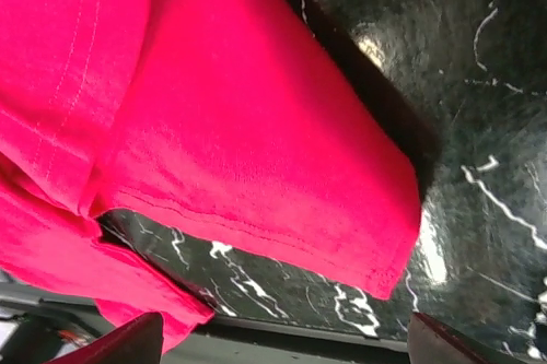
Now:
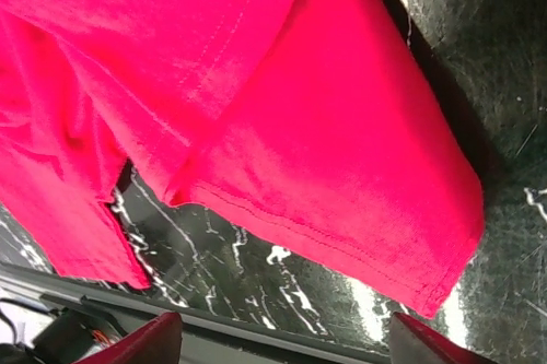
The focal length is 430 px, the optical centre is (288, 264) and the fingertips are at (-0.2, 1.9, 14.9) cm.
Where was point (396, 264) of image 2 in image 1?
[340, 252]
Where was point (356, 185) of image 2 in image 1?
[281, 179]
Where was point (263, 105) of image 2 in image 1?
[158, 104]
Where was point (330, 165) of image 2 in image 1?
[248, 161]
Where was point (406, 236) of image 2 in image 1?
[345, 226]
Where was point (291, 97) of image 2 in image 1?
[186, 93]
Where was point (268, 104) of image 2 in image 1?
[163, 102]
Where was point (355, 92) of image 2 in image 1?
[254, 83]
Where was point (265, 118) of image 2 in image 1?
[164, 118]
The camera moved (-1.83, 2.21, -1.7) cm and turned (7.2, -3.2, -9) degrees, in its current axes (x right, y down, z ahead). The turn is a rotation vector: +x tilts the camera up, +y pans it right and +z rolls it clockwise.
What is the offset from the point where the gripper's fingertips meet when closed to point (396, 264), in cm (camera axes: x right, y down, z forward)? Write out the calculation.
Same point in image 1: (340, 252)
Lens distortion: small
Corrected for the turn = (340, 252) rotated by (-7.2, 3.2, 9) degrees = (362, 316)
Shift in y = 316 − 264 = 52 px
Pixels from centre = 316 − 264 = 52 px
Depth = (focal length × move down − pixels from centre × move ahead) ÷ shift = (430 × 2.21 − 52 × (-1.7)) ÷ 52 = (950.3 − (-88.4)) ÷ 52 = 1038.7 ÷ 52 = 20.0 cm
Right of the camera = (x − centre x) × depth ÷ focal length = (396 − 288) × 20.0 ÷ 430 = 5.0 cm
Down from the camera = (y − centre y) × depth ÷ focal length = (264 − 264) × 20.0 ÷ 430 = 0.0 cm
From the fingertips = (right, down, depth) − fingertips = (5.0, 0.0, 20.0) − (-0.2, 1.9, 14.9) = (5.2, -1.9, 5.1) cm
Would closing now pinch that exact spot? no
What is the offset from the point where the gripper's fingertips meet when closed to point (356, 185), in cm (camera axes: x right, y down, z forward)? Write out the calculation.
Same point in image 1: (281, 179)
Lens distortion: small
Corrected for the turn = (281, 179) rotated by (-7.2, 3.2, 9) degrees = (314, 236)
Shift in y = 236 − 185 = 51 px
Pixels from centre = 236 − 264 = -28 px
Depth = (focal length × move down − pixels from centre × move ahead) ÷ shift = (430 × 2.21 − (-28) × (-1.7)) ÷ 51 = (950.3 − 47.6) ÷ 51 = 902.7 ÷ 51 = 17.7 cm
Right of the camera = (x − centre x) × depth ÷ focal length = (356 − 288) × 17.7 ÷ 430 = 2.8 cm
Down from the camera = (y − centre y) × depth ÷ focal length = (185 − 264) × 17.7 ÷ 430 = -3.3 cm
From the fingertips = (right, down, depth) − fingertips = (2.8, -3.3, 17.7) − (-0.2, 1.9, 14.9) = (3.0, -5.2, 2.8) cm
Would closing now pinch that exact spot? no
